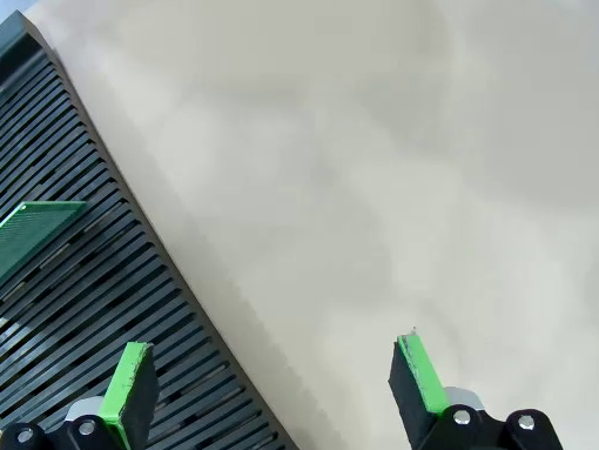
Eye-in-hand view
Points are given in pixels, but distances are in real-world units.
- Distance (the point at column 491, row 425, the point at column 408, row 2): 27.2 centimetres.
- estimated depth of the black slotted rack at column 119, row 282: 23.3 centimetres.
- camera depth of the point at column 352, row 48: 26.4 centimetres.
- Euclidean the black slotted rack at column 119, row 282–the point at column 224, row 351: 7.4 centimetres.
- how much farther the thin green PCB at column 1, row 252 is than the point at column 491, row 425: 10.4 centimetres.
